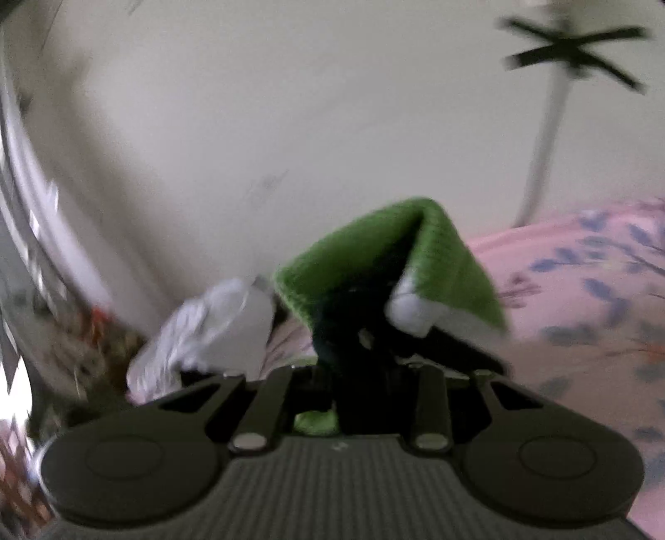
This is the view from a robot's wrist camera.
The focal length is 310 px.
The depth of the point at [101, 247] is 27.6 in.
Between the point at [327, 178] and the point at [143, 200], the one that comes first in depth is the point at [327, 178].
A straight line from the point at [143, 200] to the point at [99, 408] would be 23.1 in long.
